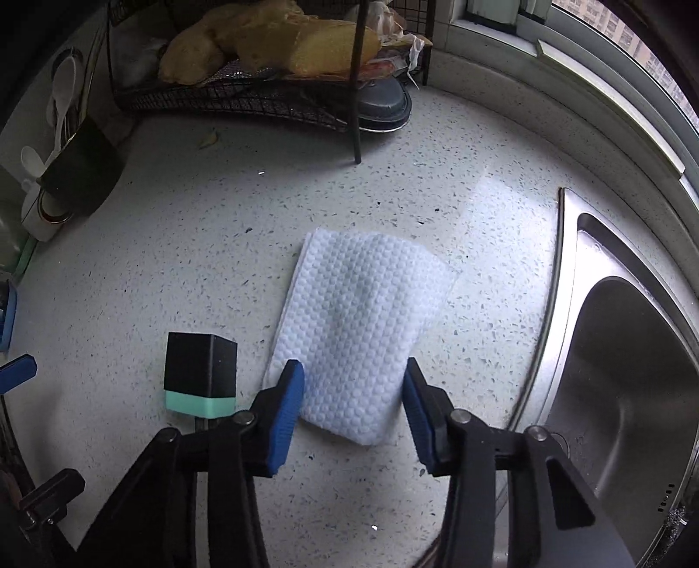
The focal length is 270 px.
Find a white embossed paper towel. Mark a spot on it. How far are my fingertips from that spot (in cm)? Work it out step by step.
Where the fingertips would meet: at (355, 369), depth ≈ 12.9 cm
White embossed paper towel: at (362, 296), depth ≈ 12.2 cm
Forward = object depth - fingertip depth = 12.2 - 12.9 = -0.7 cm
Right of the fingertips ≈ 0.3 cm
Down from the fingertips ≈ -3.6 cm
Total distance = sqrt(forward^2 + right^2 + down^2) = sqrt((-0.7)^2 + 0.3^2 + (-3.6)^2) = 3.7 cm
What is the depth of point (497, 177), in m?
0.156
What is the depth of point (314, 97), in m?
0.129
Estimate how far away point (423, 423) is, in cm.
7.8
